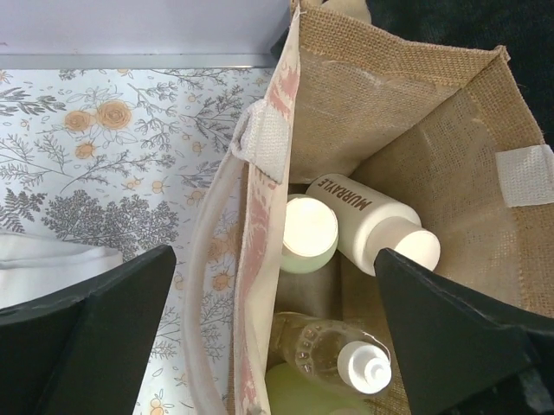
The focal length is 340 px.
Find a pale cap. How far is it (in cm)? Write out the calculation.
Position in the image: (308, 234)
Edge pixels: (310, 197), (310, 257)
Apparent size = 257 − 197 = 60 px
Real size ≈ 4.6 cm
Distance = focal length × real size / apparent size = 340 × 4.6 / 60 = 26.1 cm
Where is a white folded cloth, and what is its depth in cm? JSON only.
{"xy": [51, 259], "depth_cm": 34.7}
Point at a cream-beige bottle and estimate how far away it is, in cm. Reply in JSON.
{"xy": [370, 217], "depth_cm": 28.0}
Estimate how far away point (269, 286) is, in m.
0.209
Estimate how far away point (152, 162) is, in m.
0.401
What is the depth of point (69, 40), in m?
0.406
